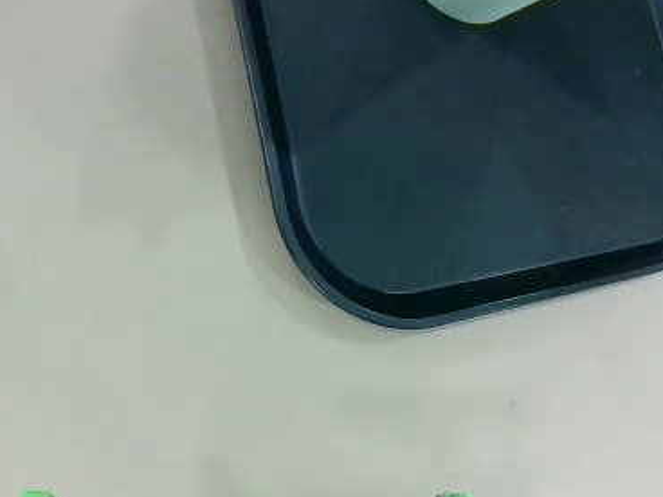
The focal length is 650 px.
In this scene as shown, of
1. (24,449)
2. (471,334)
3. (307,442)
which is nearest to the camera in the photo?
(24,449)

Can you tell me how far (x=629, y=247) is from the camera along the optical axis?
1.068 feet

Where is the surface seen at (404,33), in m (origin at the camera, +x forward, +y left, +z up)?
(0.289, -0.035, 0.099)

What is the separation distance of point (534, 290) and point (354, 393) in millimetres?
97

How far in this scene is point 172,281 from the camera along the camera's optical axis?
0.256 metres

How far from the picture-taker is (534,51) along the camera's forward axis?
0.312 metres

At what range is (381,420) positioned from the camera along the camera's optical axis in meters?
0.282

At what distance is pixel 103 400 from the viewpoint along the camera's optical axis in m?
0.245

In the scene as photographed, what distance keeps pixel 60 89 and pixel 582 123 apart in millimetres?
250

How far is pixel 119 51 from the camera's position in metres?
0.254

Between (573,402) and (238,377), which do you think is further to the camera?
(573,402)

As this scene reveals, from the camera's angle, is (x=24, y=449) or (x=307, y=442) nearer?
(x=24, y=449)

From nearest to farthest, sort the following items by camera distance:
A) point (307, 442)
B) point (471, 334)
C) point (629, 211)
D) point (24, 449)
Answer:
1. point (24, 449)
2. point (307, 442)
3. point (471, 334)
4. point (629, 211)

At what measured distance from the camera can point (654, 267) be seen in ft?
1.058

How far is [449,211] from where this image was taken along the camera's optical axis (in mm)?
291

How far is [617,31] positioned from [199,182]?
9.73 inches

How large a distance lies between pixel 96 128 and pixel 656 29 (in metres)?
0.315

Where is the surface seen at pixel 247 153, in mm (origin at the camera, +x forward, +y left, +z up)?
(268, 34, 40)

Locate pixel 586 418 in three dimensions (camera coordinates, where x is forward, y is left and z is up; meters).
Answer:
(0.318, -0.136, -0.085)

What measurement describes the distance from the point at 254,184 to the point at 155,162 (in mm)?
42

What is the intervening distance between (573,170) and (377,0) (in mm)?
127

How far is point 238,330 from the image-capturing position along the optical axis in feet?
0.866
